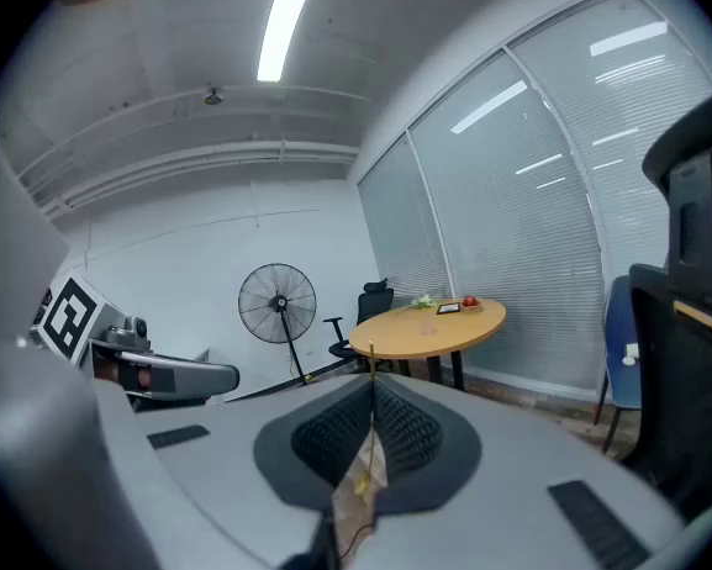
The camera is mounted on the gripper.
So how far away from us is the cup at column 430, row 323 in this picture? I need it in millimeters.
844
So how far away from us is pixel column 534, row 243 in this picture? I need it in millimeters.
796
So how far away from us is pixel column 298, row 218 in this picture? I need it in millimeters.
2216
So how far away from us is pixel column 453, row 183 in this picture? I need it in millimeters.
1180
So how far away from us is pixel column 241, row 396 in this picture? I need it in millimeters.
1822
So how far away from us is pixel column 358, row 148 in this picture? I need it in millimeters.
2056
